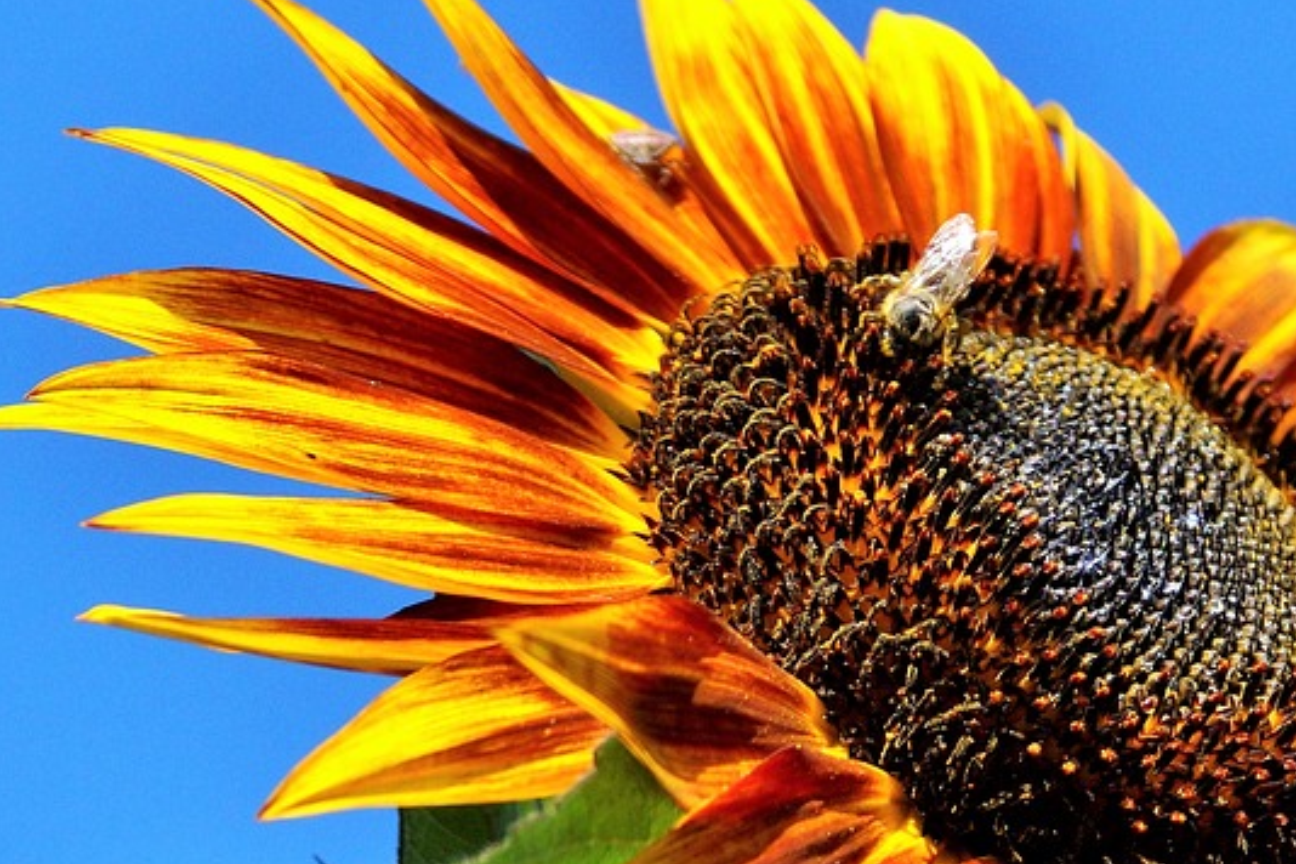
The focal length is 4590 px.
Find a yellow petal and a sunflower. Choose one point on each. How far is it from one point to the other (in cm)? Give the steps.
Yellow petal: pixel (421, 258), depth: about 39.5 cm
Sunflower: pixel (972, 646), depth: about 38.2 cm
Difference across the image: about 5.8 cm
Depth difference = 39.5 - 38.2 = 1.3 cm
Distance = sqrt(difference across the image^2 + depth difference^2) = sqrt(5.8^2 + 1.3^2) = 5.9 cm
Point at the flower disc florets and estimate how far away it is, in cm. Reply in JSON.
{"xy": [1049, 581], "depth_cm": 39.3}
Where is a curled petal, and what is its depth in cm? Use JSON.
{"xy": [326, 438], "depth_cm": 36.2}
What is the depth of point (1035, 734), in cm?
37.8
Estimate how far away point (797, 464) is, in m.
0.396
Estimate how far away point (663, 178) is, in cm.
43.1
